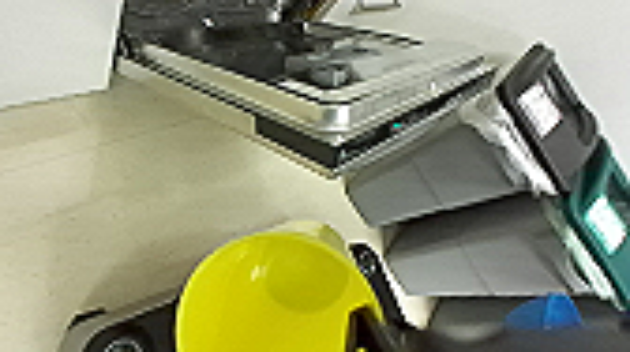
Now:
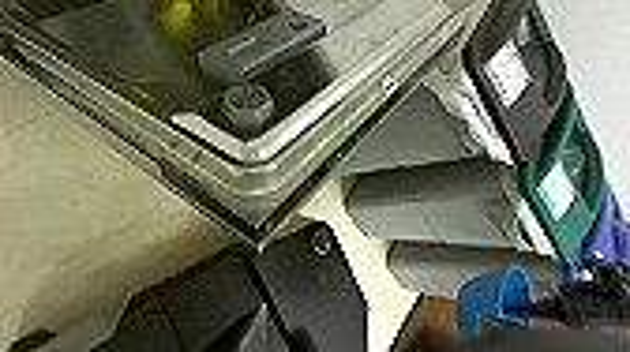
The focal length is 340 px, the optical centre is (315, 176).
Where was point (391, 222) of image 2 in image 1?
[434, 273]
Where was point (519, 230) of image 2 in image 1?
[572, 264]
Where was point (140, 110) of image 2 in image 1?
[246, 79]
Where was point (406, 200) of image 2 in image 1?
[449, 245]
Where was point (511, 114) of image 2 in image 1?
[548, 145]
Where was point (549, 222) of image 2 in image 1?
[602, 254]
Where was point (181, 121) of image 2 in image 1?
[277, 80]
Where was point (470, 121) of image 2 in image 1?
[508, 147]
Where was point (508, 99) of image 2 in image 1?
[542, 128]
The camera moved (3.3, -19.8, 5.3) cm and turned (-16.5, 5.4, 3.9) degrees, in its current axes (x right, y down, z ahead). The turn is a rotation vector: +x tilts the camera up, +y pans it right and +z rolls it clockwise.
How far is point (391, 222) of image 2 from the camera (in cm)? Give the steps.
Match in image 1: (434, 273)
Lens distortion: small
Without the rotation = (434, 273) rotated by (16.5, -5.4, -3.9) degrees = (398, 165)
Shift in y = 165 - 222 = -57 px
Pixels from centre = 165 - 176 = -11 px
Depth = (focal length * move down - pixels from centre * move ahead) / shift = (340 * (-19.8) - (-11) * 5.3) / (-57) = (-6732 - (-58.3)) / (-57) = -6673.7 / (-57) = 117.1 cm
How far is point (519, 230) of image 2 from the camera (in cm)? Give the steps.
Match in image 1: (572, 264)
Lens distortion: small
Without the rotation = (572, 264) rotated by (16.5, -5.4, -3.9) degrees = (521, 147)
Shift in y = 147 - 230 = -83 px
Pixels from centre = 147 - 176 = -29 px
Depth = (focal length * move down - pixels from centre * move ahead) / shift = (340 * (-19.8) - (-29) * 5.3) / (-83) = (-6732 - (-153.7)) / (-83) = -6578.3 / (-83) = 79.3 cm
